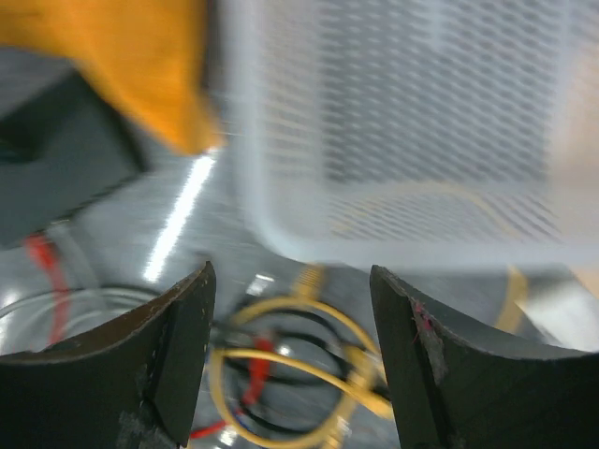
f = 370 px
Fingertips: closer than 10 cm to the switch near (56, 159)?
No.

